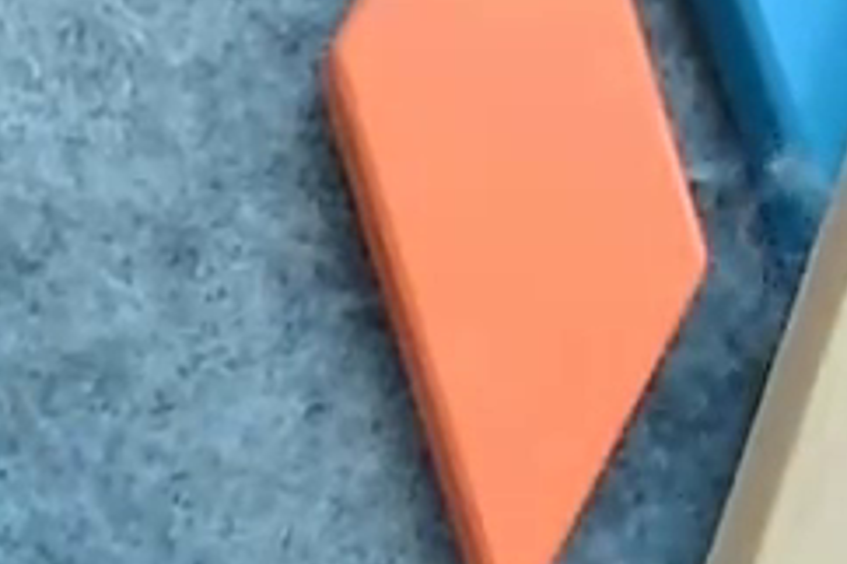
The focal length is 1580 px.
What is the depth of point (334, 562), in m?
0.13
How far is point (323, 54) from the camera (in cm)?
13.3
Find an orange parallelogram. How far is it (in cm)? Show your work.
Pixel: (498, 110)
Endpoints: (362, 212), (668, 121)
Apparent span = √((668 − 362)² + (212 − 121)²) = 319 px
Actual span ≈ 2.6 cm
Depth = focal length × actual span ÷ apparent span = 1580 × 2.6 ÷ 319 = 12.9 cm
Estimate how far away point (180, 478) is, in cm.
13.1
